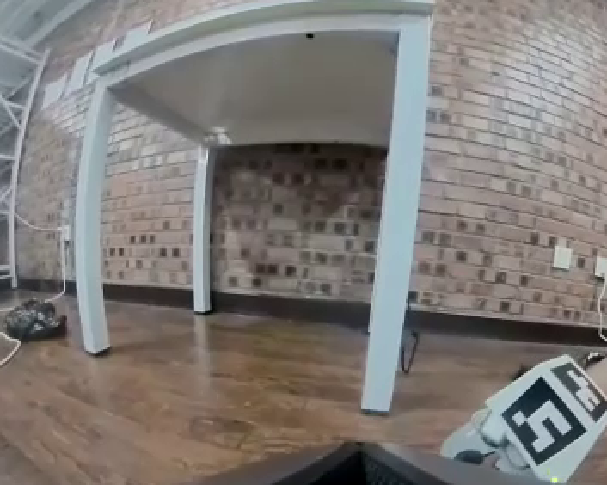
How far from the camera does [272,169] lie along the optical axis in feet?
3.578

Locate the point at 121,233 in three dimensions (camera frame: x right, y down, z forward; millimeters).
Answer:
(-942, -90, 1290)

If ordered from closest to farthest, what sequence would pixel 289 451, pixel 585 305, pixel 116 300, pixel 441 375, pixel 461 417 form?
1. pixel 289 451
2. pixel 461 417
3. pixel 441 375
4. pixel 585 305
5. pixel 116 300

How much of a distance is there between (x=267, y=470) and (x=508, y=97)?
4.543ft

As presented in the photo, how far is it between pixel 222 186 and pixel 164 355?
0.731m

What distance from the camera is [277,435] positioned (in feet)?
1.065

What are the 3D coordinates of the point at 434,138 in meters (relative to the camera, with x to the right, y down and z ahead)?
(0.487, -0.433, 0.948)

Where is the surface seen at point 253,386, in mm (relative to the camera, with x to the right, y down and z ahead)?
(-114, 288, 485)

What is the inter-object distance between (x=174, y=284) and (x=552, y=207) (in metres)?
1.697

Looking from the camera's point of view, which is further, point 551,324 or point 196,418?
point 551,324

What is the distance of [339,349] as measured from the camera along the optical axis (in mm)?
700

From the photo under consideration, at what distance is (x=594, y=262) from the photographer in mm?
727

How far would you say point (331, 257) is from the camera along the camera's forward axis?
101.3 cm

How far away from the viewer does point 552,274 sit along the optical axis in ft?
2.560

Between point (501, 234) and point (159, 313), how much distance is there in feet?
4.738

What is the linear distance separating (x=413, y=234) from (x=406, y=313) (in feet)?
2.161

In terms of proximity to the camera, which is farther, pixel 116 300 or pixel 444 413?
pixel 116 300

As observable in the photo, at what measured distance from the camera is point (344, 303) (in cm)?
98.4

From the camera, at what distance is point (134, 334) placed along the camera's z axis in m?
0.783

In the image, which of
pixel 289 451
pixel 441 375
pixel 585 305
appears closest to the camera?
pixel 289 451

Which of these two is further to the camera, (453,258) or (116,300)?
(116,300)

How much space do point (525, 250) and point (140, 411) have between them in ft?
4.251

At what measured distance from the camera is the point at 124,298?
126.3 centimetres
